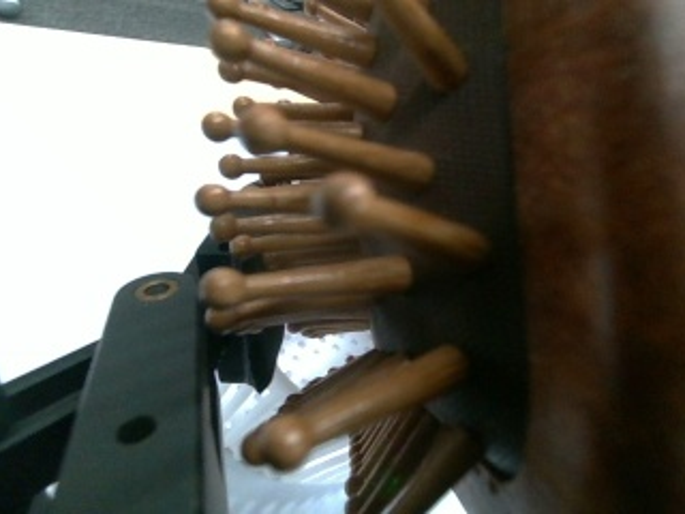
> The brush located at [596, 258]: less than 21 mm from camera?
No
> hey which is further back, the point at [116, 56] or the point at [155, 213]
point at [116, 56]
> Could you estimate how far the point at [105, 178] is from the camera (mm)? Number only.
230
> Could you tell me how far apart the point at [105, 178] and the brush located at [596, 258] really are (mm)? Number only.
235
> The point at [153, 22] farther than the point at [185, 116] by (mm)? Number only.
1130
